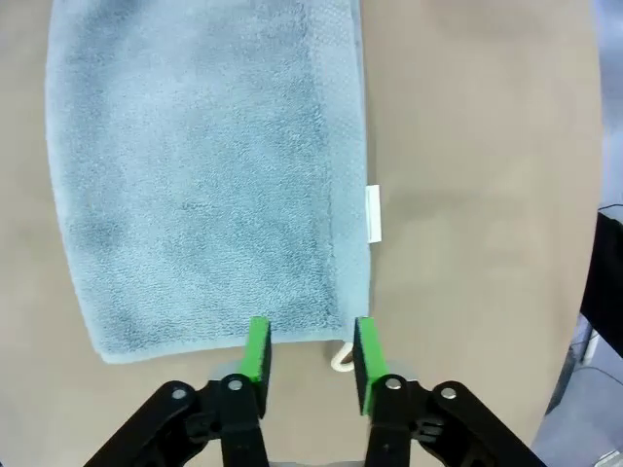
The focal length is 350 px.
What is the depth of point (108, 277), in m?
0.183
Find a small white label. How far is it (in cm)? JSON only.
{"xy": [373, 194], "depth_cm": 18.3}
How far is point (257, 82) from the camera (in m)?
0.164
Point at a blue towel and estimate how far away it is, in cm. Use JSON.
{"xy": [204, 119], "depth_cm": 16.6}
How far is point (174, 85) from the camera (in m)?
0.160
